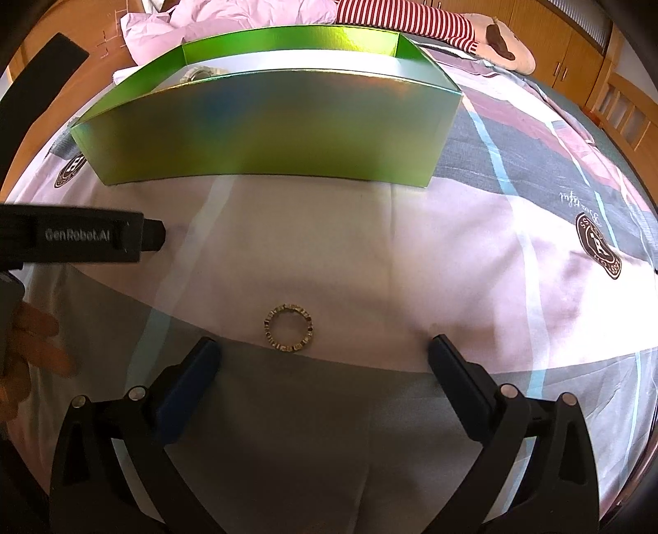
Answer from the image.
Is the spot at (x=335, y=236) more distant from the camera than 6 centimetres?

yes

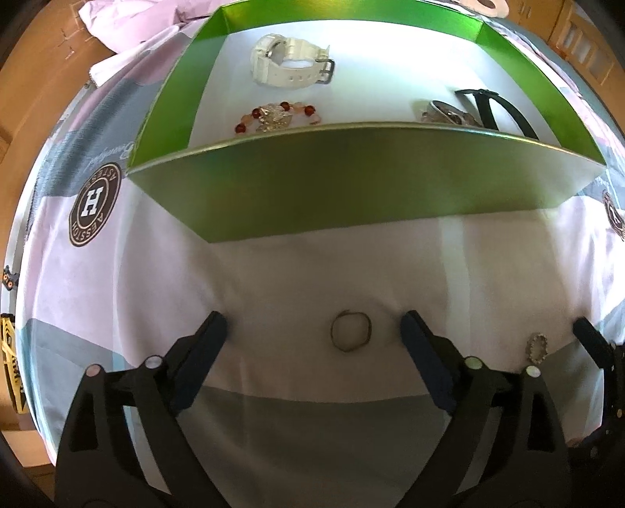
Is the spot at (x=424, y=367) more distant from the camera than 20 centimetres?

no

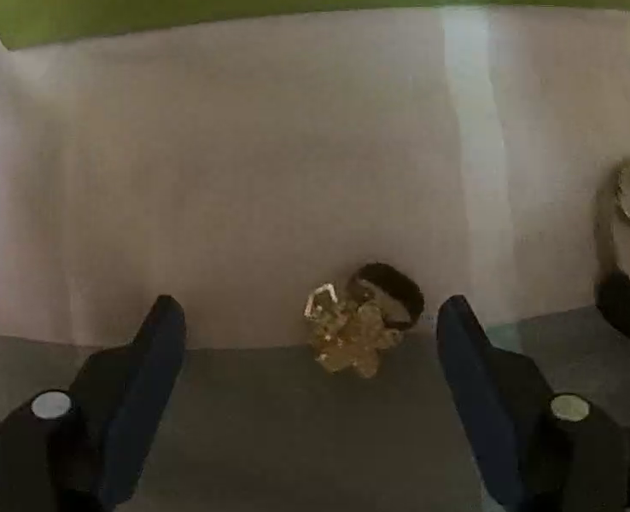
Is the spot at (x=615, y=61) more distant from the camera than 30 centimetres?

no

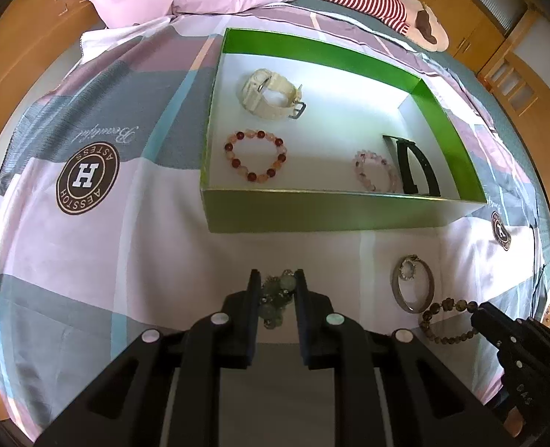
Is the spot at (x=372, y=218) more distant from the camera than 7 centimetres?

yes

